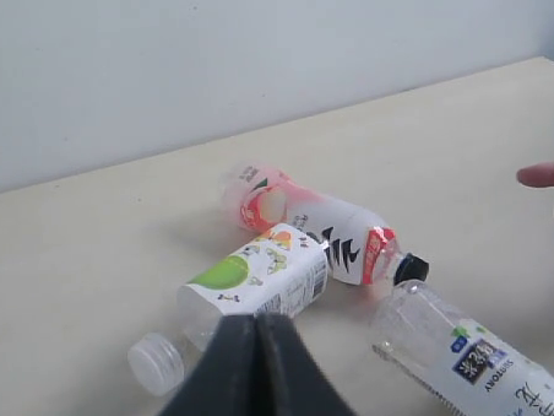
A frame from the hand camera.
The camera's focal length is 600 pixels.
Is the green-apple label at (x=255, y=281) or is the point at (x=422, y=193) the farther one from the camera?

The point at (x=422, y=193)

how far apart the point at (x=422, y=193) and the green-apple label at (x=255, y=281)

28.6 cm

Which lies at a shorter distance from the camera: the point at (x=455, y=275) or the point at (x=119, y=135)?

The point at (x=455, y=275)

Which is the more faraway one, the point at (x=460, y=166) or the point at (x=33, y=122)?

The point at (x=460, y=166)

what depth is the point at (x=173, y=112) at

68.7 cm

